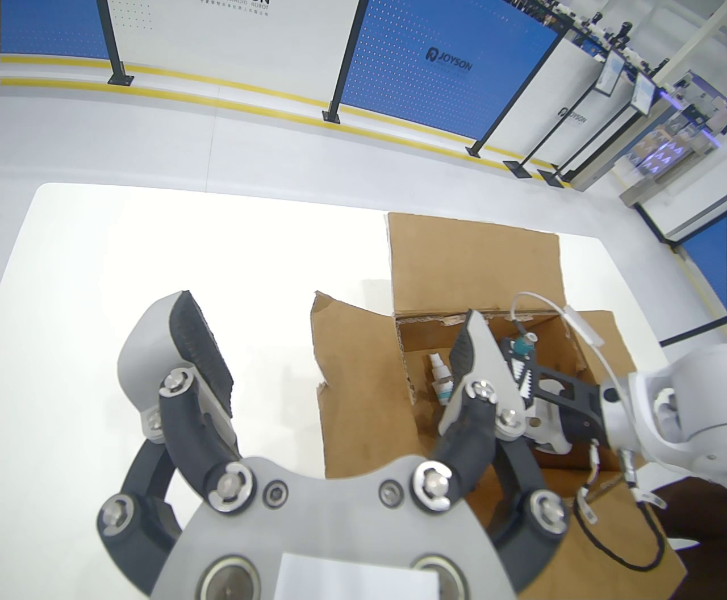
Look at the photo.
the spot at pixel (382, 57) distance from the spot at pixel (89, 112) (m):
1.95
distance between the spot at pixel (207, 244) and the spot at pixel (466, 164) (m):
2.82
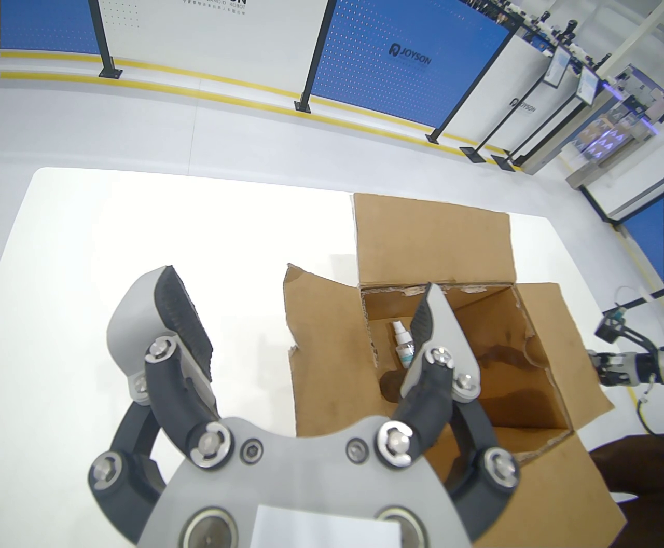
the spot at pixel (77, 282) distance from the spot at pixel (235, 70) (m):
2.27
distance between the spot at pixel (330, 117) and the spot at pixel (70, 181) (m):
2.30
